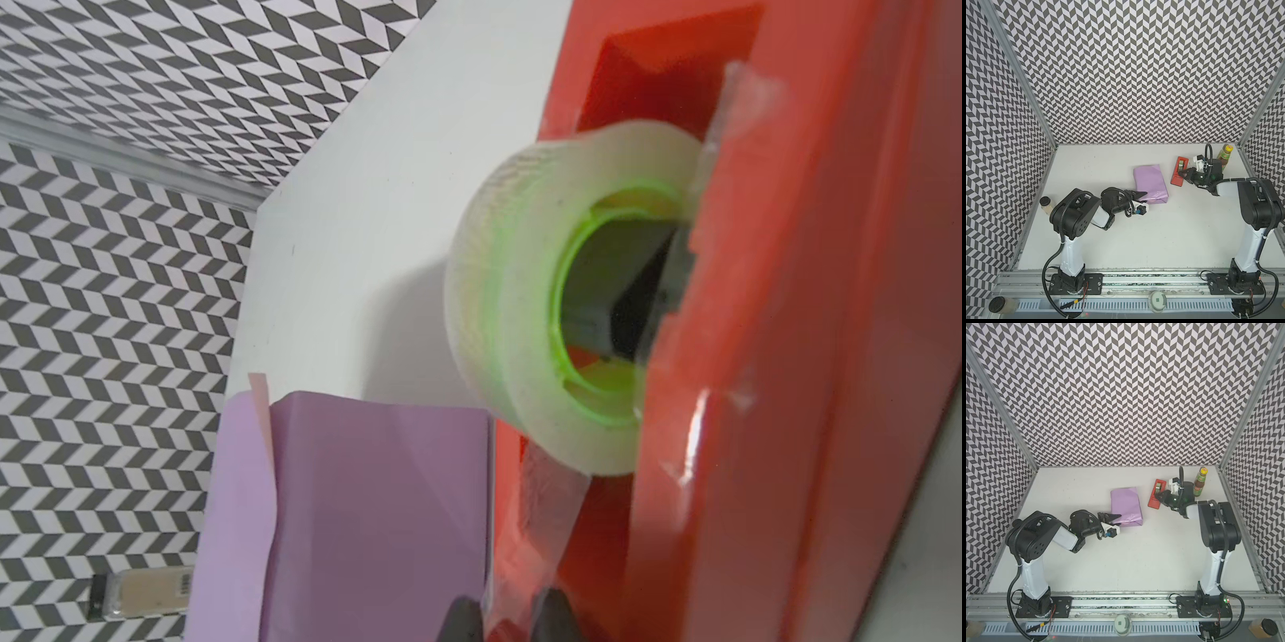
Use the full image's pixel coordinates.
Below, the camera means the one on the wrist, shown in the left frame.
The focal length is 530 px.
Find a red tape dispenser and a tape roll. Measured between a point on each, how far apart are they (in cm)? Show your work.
Red tape dispenser: at (875, 235), depth ≈ 6.9 cm
Tape roll: at (536, 309), depth ≈ 7.5 cm
Gap in the image plane ≈ 4.4 cm
Depth gap = 7.5 - 6.9 = 0.6 cm
Distance = √(gap in the image plane² + depth gap²) = √(4.4² + 0.6²) = 4.4 cm
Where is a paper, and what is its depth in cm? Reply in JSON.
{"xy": [362, 547], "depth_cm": 18.8}
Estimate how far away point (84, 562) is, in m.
0.65
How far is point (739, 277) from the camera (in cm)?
6.4
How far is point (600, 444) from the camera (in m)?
0.08
